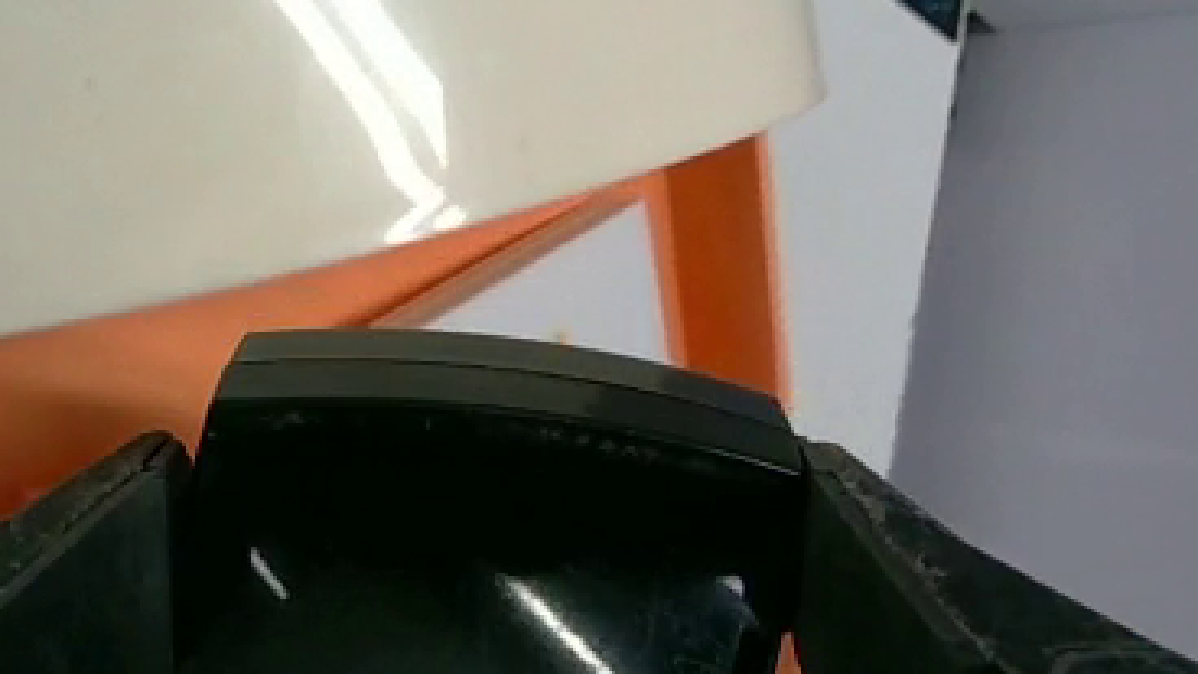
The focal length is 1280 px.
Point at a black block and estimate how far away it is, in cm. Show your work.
Location: (463, 672)
Opposite edges: (179, 589), (778, 643)
Apparent size = sqrt((778 - 179)**2 + (643 - 589)**2) = 601 px
Actual size ~ 6.6 cm
Distance from the camera = focal length * actual size / apparent size = 1280 * 6.6 / 601 = 14.1 cm
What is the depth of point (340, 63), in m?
0.15
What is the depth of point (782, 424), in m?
0.14
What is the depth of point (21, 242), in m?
0.15
